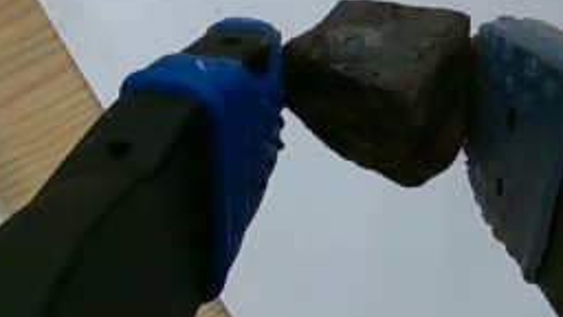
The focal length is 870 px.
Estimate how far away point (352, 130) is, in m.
0.144
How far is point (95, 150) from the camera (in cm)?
10.3
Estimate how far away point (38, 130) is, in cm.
27.5
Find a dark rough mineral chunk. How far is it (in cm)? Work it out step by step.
Position in the image: (379, 75)
Endpoints: (365, 165), (386, 3)
Size in the image = √((386 − 365)² + (165 − 3)²) = 163 px
Physical size ≈ 2.8 cm
Distance from the camera = focal length × physical size / size in the image = 870 × 2.8 / 163 = 14.9 cm
